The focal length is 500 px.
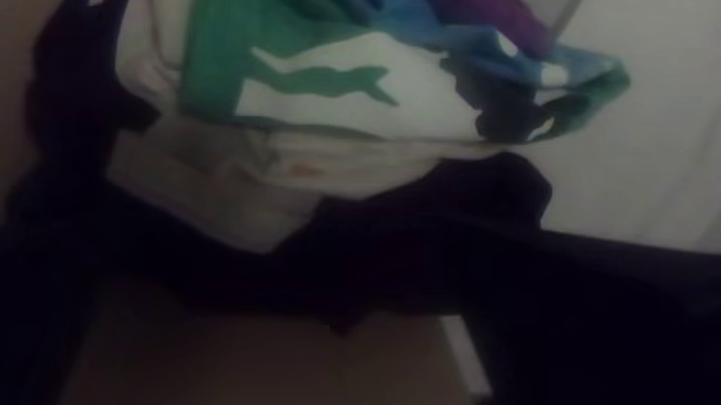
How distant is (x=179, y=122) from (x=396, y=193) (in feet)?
0.354

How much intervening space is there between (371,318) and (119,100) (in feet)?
0.659

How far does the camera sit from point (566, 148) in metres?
0.913

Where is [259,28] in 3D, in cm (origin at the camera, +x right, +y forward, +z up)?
(-3.9, 18.5, 6.8)

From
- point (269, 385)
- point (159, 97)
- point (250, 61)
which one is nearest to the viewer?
point (250, 61)

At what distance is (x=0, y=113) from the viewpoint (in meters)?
0.242

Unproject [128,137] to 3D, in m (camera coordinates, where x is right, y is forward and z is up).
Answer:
(-0.091, 0.180, 0.024)

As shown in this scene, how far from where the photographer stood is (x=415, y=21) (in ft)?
0.716

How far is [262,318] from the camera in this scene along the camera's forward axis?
0.262 metres

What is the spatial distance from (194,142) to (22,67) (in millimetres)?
211

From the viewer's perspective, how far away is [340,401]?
9.84 inches

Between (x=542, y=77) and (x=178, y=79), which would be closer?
(x=178, y=79)

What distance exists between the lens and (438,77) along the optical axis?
217mm

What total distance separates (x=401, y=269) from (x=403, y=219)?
0.027 meters

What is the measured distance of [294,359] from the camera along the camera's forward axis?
0.835 ft

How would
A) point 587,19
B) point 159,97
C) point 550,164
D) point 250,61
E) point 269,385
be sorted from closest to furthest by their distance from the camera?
point 250,61 → point 159,97 → point 269,385 → point 587,19 → point 550,164

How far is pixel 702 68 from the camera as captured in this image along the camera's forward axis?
2.868ft

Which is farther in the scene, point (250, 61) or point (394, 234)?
point (394, 234)

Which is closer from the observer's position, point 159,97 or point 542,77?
point 159,97

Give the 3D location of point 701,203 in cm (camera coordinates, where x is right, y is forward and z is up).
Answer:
(97.6, 118.8, -6.1)

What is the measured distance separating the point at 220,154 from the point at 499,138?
0.138m

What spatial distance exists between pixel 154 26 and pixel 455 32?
14.0 cm

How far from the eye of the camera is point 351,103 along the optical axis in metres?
0.190
